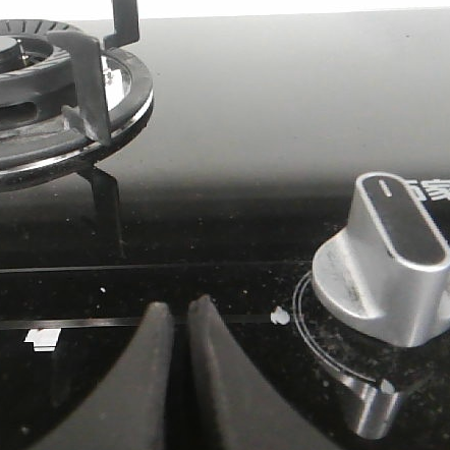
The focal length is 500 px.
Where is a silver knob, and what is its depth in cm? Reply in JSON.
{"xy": [385, 278], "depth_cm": 13.7}
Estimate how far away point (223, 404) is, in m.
0.075
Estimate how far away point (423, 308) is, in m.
0.136
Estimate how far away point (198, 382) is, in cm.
9.1
